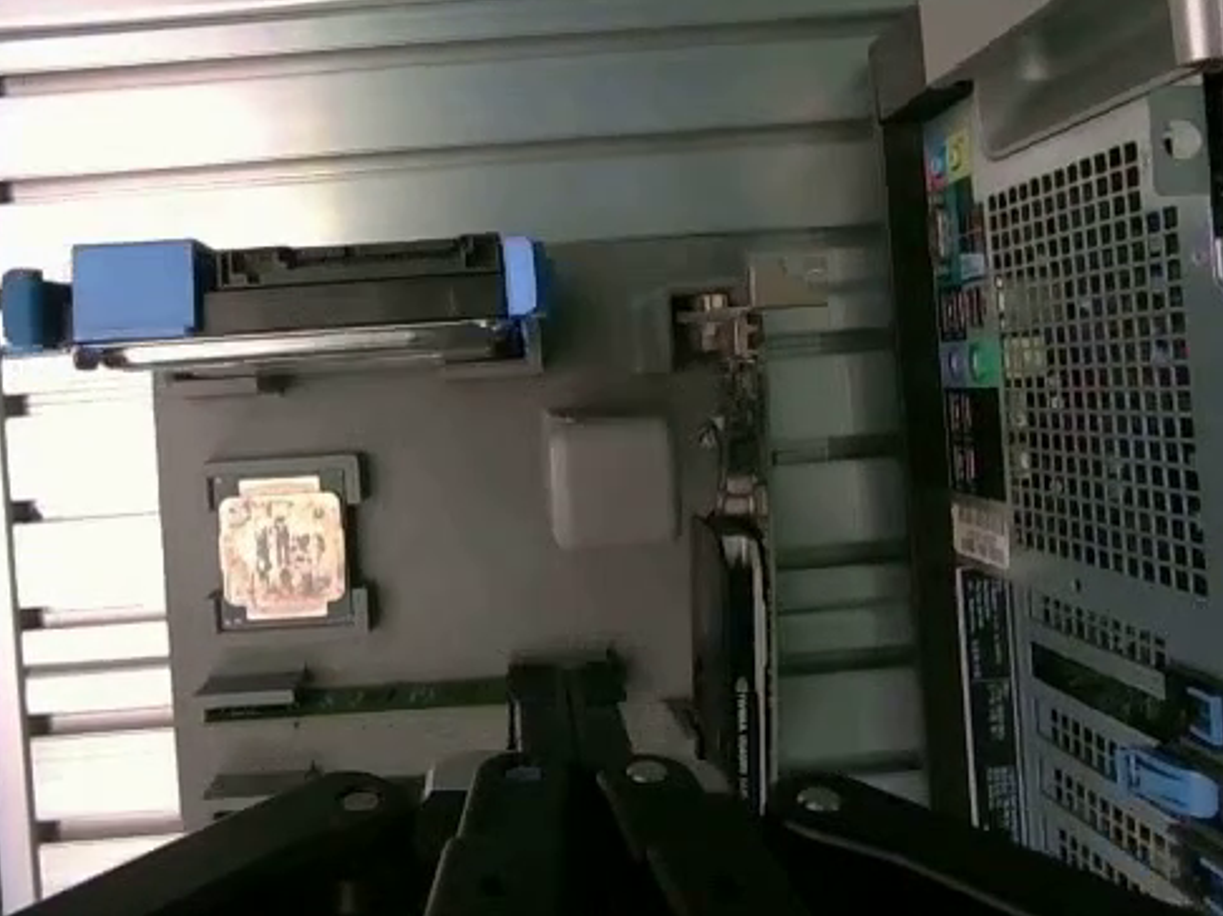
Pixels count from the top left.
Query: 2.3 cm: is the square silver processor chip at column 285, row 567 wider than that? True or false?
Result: True.
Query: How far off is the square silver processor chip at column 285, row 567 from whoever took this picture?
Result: The square silver processor chip at column 285, row 567 lies at roughly 0.346 m from the camera.
